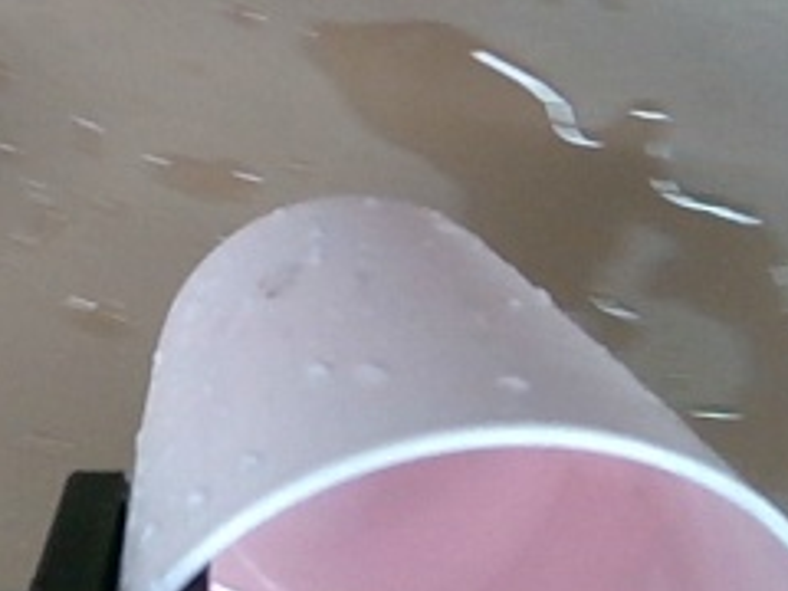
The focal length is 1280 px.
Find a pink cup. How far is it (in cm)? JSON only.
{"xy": [389, 448], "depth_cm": 11.5}
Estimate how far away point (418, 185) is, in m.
0.348
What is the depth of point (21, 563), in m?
0.368
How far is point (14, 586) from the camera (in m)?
0.370
